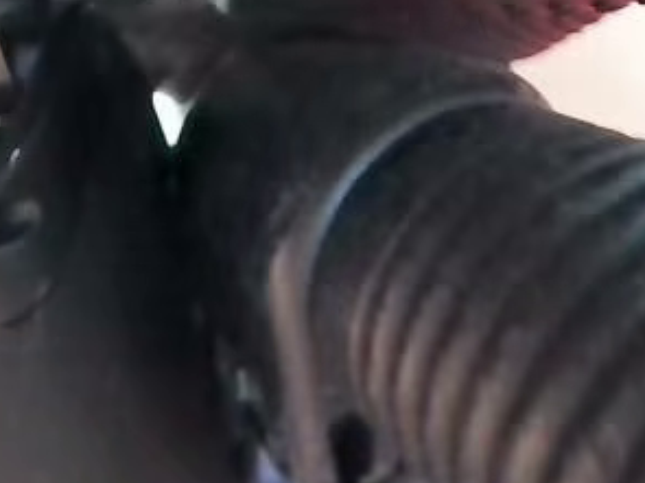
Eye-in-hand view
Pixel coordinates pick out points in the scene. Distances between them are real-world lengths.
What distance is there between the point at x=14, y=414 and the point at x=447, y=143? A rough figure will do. approximately 2 inches
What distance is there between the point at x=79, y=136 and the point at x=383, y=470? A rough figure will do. approximately 2 inches
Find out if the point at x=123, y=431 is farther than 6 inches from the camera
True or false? false
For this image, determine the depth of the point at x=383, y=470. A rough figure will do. approximately 3 inches
